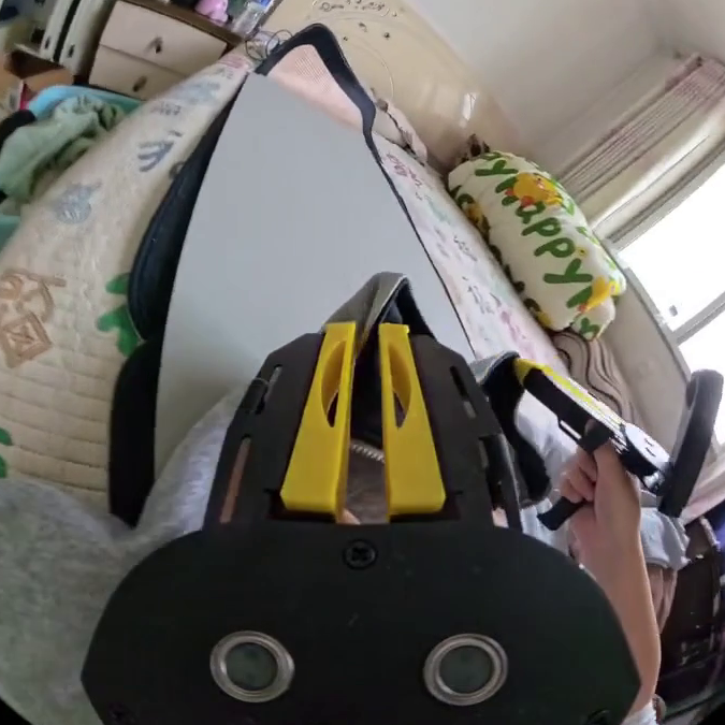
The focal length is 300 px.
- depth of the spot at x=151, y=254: 20 cm.
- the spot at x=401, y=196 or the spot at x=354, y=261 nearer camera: The spot at x=354, y=261.
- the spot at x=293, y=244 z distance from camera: 32 cm.
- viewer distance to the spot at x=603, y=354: 117 cm.
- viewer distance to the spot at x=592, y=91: 116 cm.
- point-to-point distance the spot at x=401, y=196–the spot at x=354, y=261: 49 cm.
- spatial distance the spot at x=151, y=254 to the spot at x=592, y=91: 272 cm.
